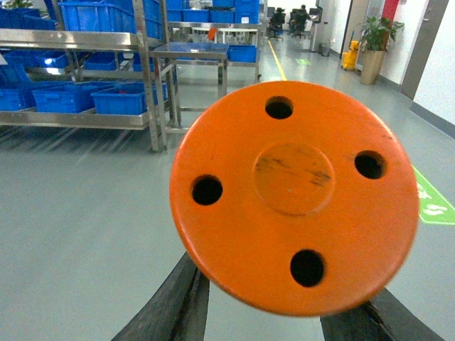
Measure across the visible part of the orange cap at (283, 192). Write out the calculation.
Actual size: about 6.5 cm
Edges: (182, 142), (406, 254)
Apparent size = sqrt((406 - 182)^2 + (254 - 142)^2) = 250 px
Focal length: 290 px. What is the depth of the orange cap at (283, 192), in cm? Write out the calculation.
Depth = focal length * actual size / apparent size = 290 * 6.5 / 250 = 7.5 cm
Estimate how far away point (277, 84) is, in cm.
8.4
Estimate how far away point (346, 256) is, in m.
0.072
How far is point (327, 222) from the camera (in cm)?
7.5
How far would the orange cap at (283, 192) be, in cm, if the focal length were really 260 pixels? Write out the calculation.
Depth = focal length * actual size / apparent size = 260 * 6.5 / 250 = 6.8 cm
